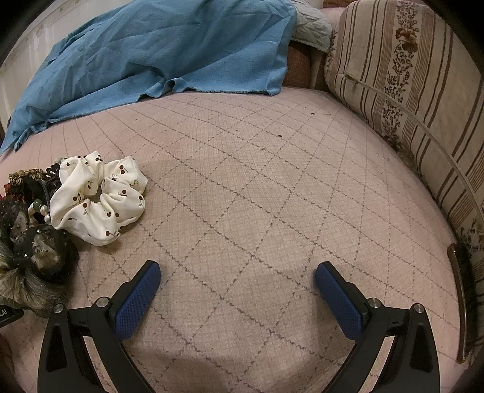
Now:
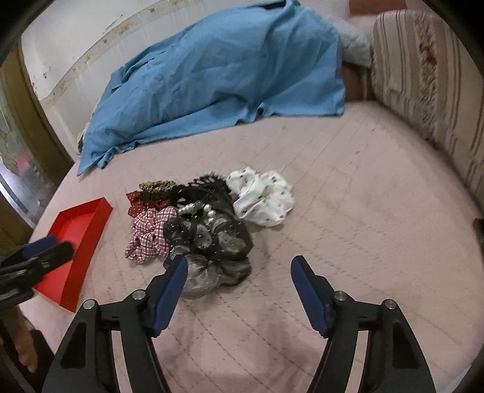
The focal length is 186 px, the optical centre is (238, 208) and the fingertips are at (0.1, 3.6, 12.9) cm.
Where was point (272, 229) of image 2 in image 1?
[100, 250]
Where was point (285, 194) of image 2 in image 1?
[127, 195]
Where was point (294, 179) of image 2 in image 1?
[163, 169]
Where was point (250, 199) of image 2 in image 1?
[63, 200]
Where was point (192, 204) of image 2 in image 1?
[32, 204]
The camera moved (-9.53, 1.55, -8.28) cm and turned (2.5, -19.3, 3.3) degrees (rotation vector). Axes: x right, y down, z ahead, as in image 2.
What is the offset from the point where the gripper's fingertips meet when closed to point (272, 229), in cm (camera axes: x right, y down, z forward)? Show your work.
Same point in image 1: (100, 250)
Lens distortion: too large to triangulate
Depth ~ 21.5 cm
Right of the camera = (x - centre x) * depth / focal length = (272 - 238) * 21.5 / 186 = 3.9 cm
Down from the camera = (y - centre y) * depth / focal length = (229 - 208) * 21.5 / 186 = 2.4 cm
Offset = (right, down, depth) - fingertips = (3.9, 2.4, 21.5) - (0.1, 3.6, 12.9) = (3.8, -1.2, 8.6) cm
Between the fingers? no
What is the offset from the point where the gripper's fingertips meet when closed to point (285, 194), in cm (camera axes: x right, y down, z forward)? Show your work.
Same point in image 1: (127, 195)
Lens distortion: too large to triangulate
Depth ~ 22.2 cm
Right of the camera = (x - centre x) * depth / focal length = (285 - 238) * 22.2 / 186 = 5.6 cm
Down from the camera = (y - centre y) * depth / focal length = (194 - 208) * 22.2 / 186 = -1.7 cm
Offset = (right, down, depth) - fingertips = (5.6, -1.7, 22.2) - (0.1, 3.6, 12.9) = (5.5, -5.3, 9.3) cm
Between the fingers? no
